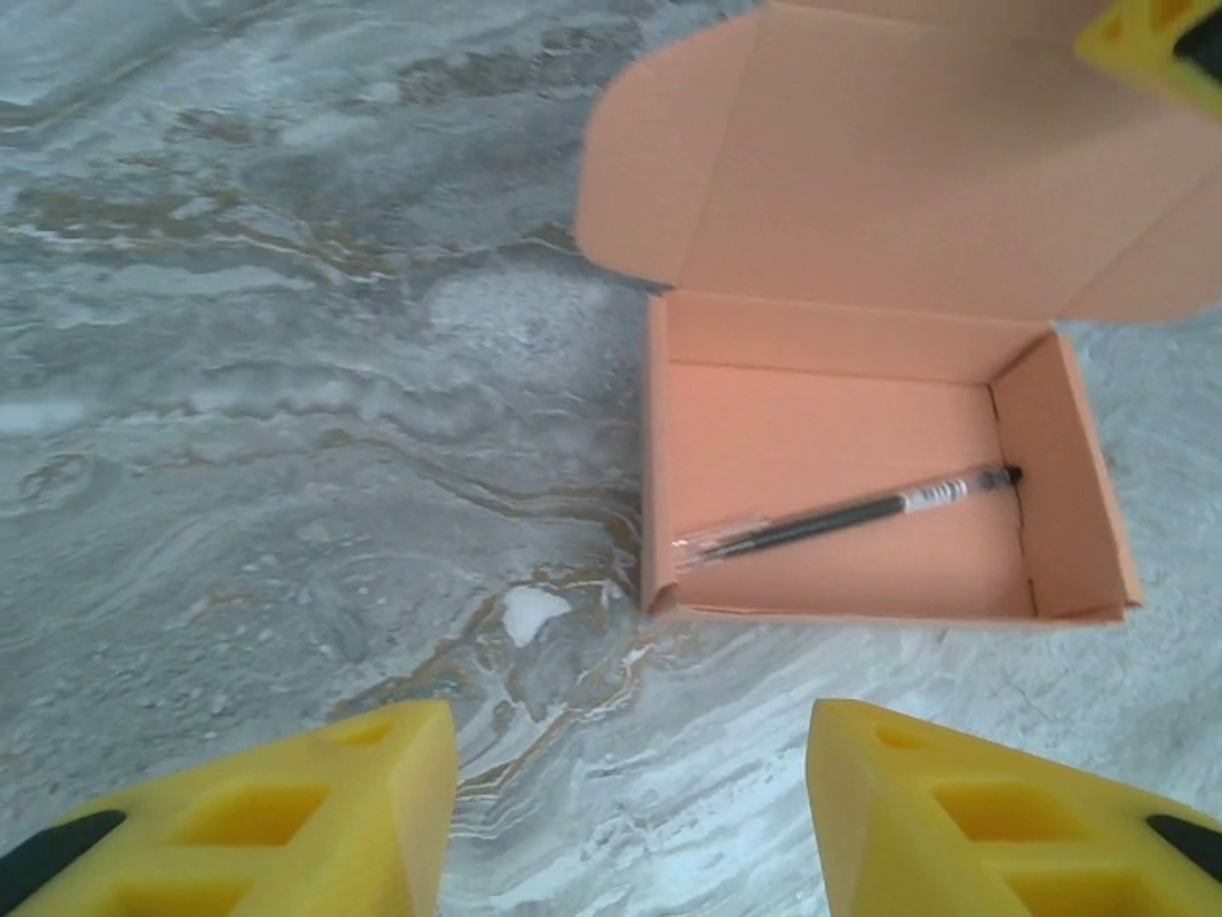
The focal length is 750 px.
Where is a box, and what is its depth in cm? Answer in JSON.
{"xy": [871, 191], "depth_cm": 21.1}
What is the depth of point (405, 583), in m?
0.245
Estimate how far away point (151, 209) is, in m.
0.285
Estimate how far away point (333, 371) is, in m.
0.270
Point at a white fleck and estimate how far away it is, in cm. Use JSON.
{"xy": [531, 606], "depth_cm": 24.8}
